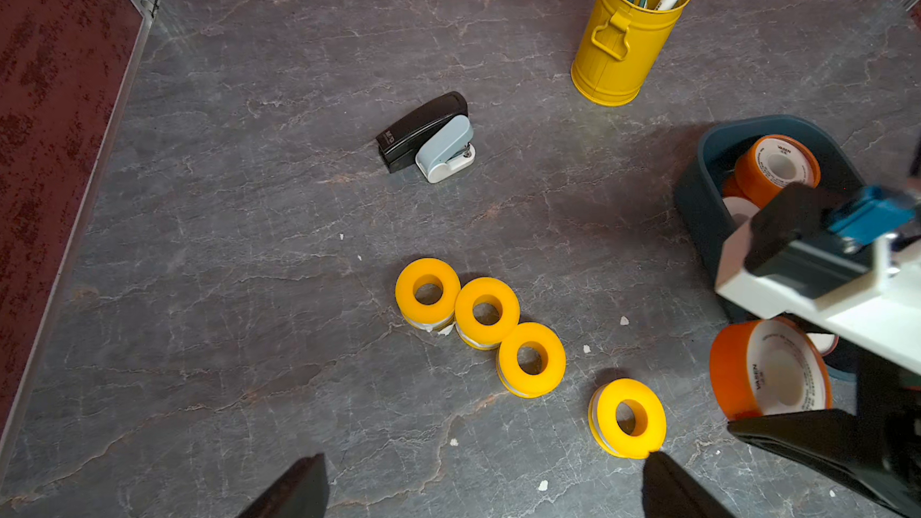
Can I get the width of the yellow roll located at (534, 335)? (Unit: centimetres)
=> 6.1 cm.
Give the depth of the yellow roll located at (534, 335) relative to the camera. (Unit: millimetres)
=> 316 mm.
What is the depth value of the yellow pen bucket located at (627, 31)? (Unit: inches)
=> 14.4 in.
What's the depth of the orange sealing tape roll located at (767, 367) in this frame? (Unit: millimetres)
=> 217 mm.
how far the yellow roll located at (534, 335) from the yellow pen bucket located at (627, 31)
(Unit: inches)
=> 11.9 in.
